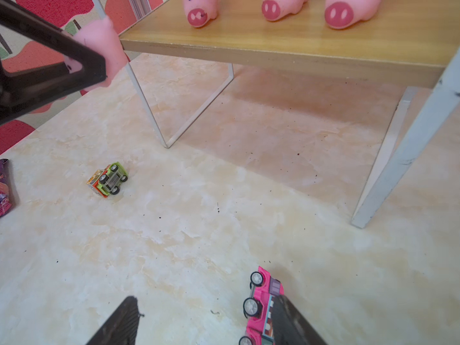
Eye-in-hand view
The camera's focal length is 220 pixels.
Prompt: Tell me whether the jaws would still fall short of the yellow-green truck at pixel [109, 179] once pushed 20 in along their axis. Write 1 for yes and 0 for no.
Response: 0

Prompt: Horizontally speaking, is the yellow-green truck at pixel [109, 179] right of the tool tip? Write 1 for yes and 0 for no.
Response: 0

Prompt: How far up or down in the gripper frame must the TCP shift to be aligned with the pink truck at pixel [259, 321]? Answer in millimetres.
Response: down: 84 mm

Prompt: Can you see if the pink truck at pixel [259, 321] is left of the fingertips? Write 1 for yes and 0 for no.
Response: 0

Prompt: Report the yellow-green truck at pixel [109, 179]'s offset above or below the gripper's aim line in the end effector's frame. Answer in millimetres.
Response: down: 50 mm

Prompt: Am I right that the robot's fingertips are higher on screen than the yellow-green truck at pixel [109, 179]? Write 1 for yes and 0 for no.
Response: 0

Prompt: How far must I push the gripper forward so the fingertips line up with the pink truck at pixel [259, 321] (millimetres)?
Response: 50 mm

